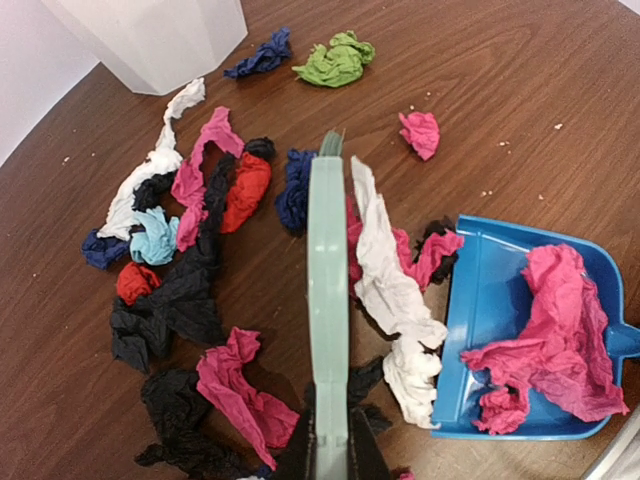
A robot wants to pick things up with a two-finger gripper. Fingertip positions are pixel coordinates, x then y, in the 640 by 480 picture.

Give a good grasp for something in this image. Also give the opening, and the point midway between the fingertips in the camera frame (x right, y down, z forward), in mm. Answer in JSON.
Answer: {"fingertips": [[237, 91], [297, 37]], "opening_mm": 87, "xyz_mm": [-57, -177, 282]}

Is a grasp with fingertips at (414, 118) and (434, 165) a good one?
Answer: No

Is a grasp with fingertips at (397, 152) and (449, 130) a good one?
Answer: Yes

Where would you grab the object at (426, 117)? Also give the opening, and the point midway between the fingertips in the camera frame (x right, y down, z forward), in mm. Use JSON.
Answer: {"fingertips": [[395, 152], [447, 124]], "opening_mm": 48, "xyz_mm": [67, -81, 227]}

